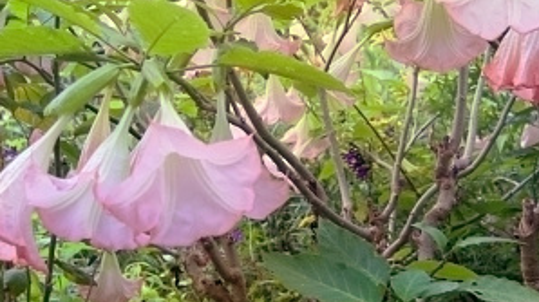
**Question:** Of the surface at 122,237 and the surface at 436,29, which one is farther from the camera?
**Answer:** surface at 436,29

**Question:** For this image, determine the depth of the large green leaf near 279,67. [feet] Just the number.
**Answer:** 5.3

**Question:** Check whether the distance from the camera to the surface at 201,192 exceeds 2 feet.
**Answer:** Yes

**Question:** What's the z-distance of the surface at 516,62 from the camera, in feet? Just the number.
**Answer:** 5.9

